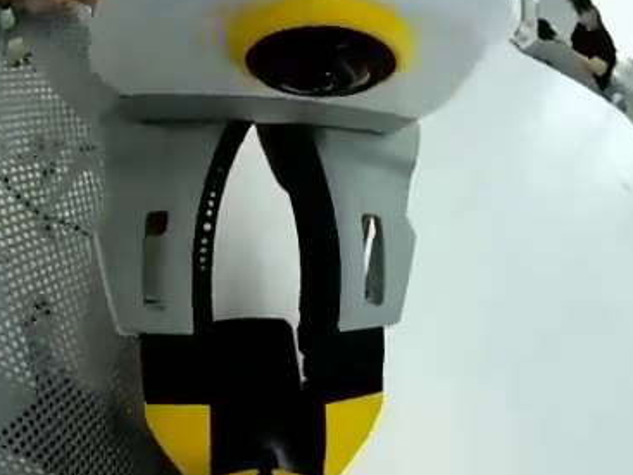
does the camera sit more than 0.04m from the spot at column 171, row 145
yes

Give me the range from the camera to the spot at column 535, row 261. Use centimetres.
roughly 23cm

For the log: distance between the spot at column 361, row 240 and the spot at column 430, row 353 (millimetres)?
roughly 105mm

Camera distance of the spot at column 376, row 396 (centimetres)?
roughly 11cm

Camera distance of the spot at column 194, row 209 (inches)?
roughly 3in

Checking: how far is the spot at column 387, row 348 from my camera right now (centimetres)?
roughly 17cm

